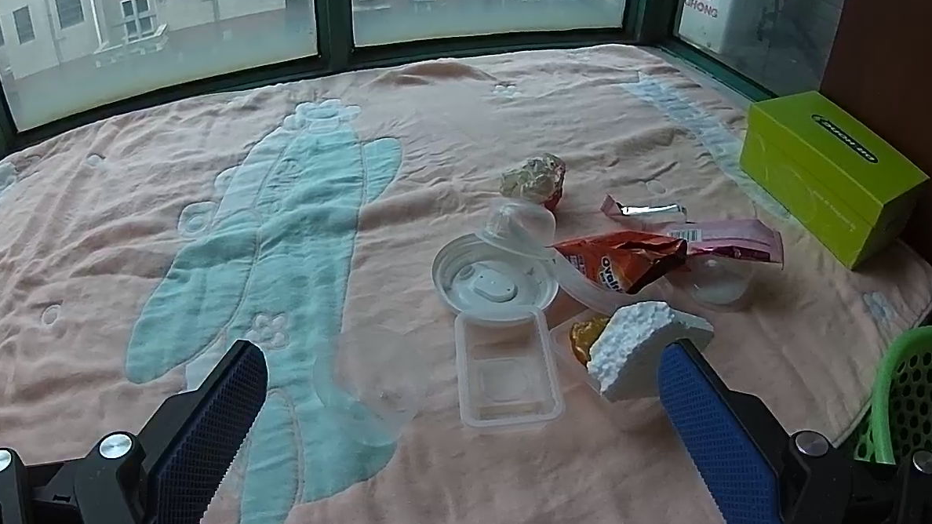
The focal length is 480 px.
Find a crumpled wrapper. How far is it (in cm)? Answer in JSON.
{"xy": [534, 178], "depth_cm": 41.4}
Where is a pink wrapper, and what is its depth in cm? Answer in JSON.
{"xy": [734, 241], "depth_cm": 34.3}
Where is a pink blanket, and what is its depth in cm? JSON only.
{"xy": [67, 272], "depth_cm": 35.2}
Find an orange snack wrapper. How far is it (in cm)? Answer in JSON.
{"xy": [624, 260], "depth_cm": 28.5}
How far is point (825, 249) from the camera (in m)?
0.402
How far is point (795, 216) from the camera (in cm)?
44.6
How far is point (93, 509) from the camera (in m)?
0.046
